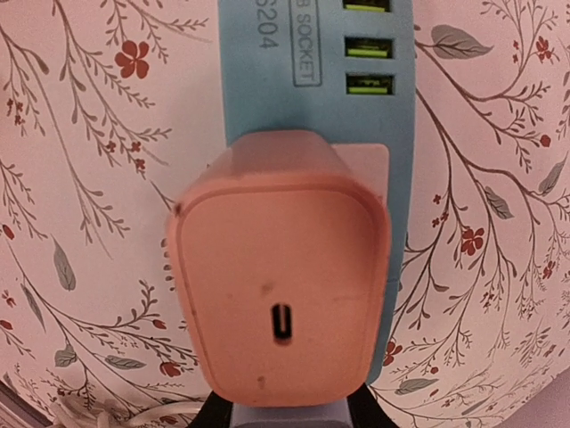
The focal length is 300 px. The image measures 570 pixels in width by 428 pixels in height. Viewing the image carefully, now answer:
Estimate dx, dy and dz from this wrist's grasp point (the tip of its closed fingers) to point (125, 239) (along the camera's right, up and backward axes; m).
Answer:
(-0.065, 0.042, -0.016)

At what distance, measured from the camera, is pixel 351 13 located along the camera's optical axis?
6.3 cm

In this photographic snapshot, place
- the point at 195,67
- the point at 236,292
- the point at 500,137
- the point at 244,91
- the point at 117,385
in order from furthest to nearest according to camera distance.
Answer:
the point at 117,385 > the point at 500,137 > the point at 195,67 > the point at 244,91 > the point at 236,292

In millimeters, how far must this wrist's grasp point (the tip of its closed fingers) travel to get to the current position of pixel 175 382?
87

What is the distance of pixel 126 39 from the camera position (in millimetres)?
84

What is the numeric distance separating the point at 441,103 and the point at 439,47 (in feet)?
0.074

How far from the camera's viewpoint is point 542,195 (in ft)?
0.414

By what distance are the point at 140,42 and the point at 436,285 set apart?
16.4cm

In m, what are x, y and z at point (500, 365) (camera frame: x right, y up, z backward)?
(0.169, -0.121, -0.179)

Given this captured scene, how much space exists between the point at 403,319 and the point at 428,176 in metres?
0.074

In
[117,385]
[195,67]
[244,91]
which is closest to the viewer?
[244,91]

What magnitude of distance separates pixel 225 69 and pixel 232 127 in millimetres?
14

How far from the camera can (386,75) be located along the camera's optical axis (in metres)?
0.069

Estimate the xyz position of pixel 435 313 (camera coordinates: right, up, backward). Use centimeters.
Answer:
(8.0, -5.4, -14.3)

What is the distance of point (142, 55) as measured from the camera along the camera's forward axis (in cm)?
8.7

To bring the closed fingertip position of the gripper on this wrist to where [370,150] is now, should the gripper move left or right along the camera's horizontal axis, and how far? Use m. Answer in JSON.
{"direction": "right", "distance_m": 0.020}

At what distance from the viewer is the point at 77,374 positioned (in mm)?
135

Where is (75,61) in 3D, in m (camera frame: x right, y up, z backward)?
(-0.077, 0.055, -0.083)

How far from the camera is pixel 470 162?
11.4 cm

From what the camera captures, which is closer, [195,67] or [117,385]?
[195,67]

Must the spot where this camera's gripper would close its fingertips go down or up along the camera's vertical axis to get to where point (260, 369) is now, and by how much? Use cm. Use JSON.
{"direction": "up", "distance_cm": 2.7}

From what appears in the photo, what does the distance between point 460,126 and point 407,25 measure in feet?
0.198

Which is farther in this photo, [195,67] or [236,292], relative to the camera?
[195,67]

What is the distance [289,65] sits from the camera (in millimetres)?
67

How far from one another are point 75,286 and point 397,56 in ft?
0.503

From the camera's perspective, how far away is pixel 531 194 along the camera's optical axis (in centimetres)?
12.5

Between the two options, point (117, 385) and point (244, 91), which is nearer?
point (244, 91)
